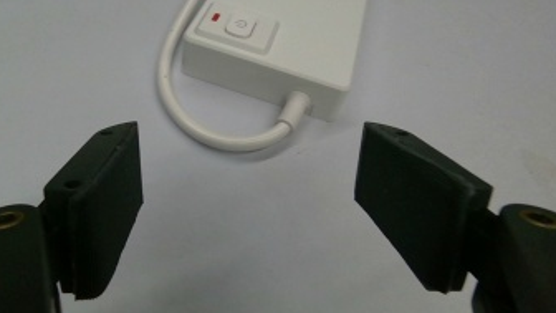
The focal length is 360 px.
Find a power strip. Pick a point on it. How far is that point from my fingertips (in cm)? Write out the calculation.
Where the fingertips would meet: at (258, 150), depth ≈ 11.2 cm
Power strip: at (272, 35), depth ≈ 18.3 cm
Forward = object depth - fingertip depth = 18.3 - 11.2 = 7.1 cm
Right of the fingertips ≈ 1.3 cm
Down from the fingertips ≈ -5.7 cm
Straight-line distance = √(forward² + right² + down²) = √(7.1² + 1.3² + (-5.7)²) = 9.2 cm
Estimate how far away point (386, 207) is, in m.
0.093
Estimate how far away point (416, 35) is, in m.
0.233
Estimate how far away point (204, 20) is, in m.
0.184
